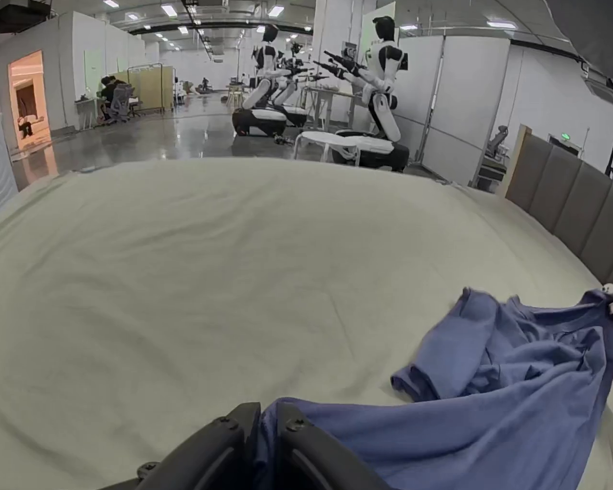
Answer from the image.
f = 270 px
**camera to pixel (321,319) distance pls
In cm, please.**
30.0 cm

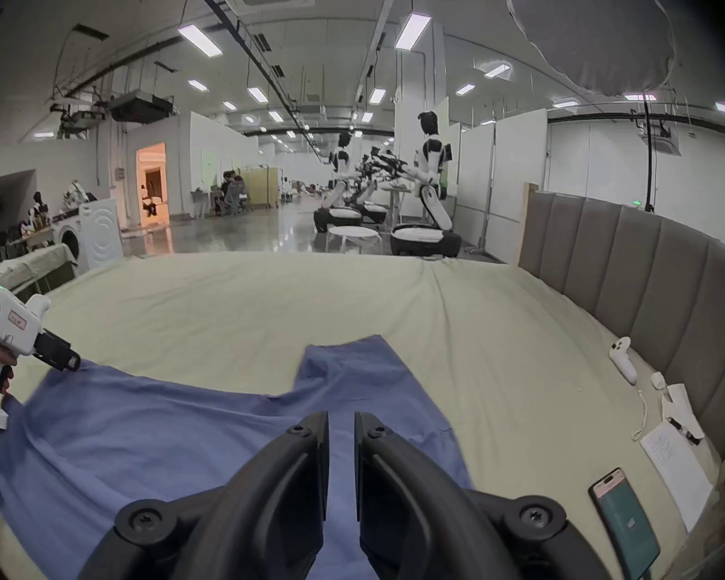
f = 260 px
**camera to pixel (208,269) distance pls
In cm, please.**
75.4 cm

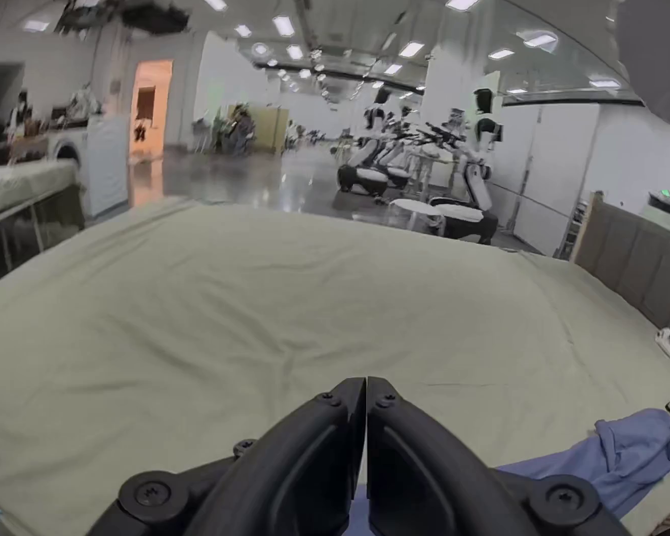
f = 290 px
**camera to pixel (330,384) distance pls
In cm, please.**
36.9 cm

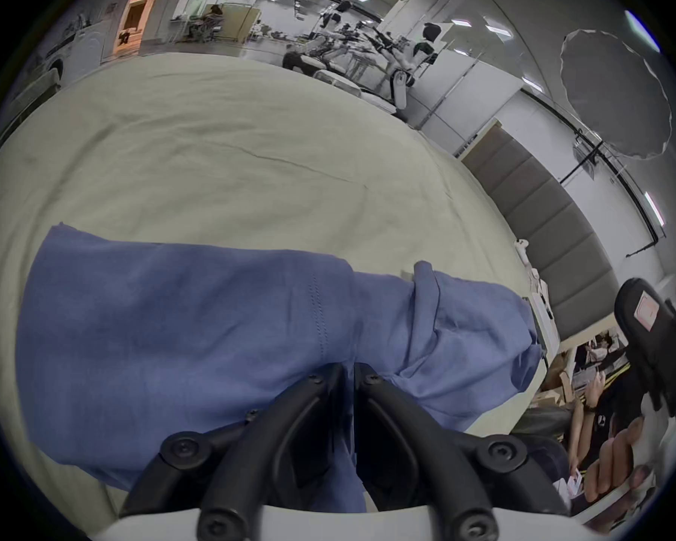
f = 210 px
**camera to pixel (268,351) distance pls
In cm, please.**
10.6 cm

